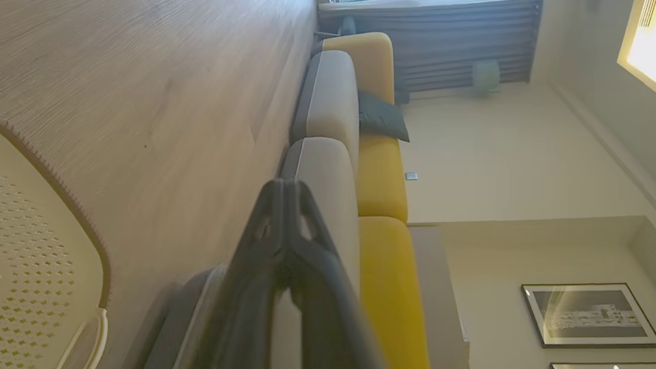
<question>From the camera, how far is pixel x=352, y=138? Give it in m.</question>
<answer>2.33</answer>
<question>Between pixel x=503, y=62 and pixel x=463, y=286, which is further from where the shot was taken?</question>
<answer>pixel x=503, y=62</answer>
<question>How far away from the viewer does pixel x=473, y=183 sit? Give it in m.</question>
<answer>3.14</answer>
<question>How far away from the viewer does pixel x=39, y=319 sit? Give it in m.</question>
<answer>0.44</answer>
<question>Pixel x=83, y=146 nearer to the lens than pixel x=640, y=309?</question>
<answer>Yes.</answer>
